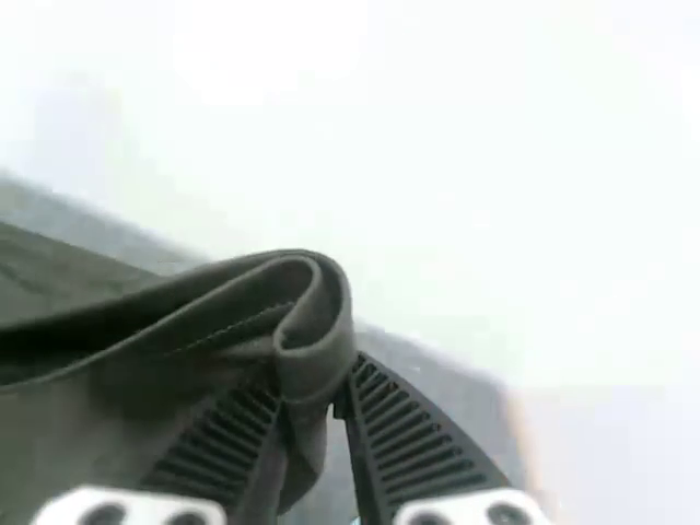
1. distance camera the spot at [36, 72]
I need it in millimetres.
455
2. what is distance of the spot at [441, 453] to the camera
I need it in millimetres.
90
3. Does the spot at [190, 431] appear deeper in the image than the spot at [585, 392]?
No.
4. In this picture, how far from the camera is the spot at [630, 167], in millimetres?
512
